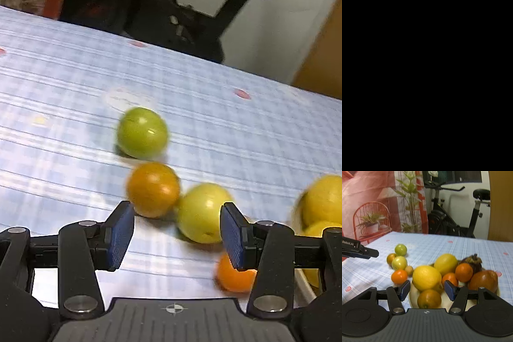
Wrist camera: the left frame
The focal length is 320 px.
(1) width of the glossy green fruit @ <143, 133>?
A. 33 mm B. 48 mm
Solution: B.
(2) Is the orange-brown fruit @ <153, 188> small enough across to fit a 80 mm opening?
A. No B. Yes
Solution: B.
(3) How far back from the lens is the orange-brown fruit @ <153, 188>?
A. 231 mm B. 340 mm
Solution: A.
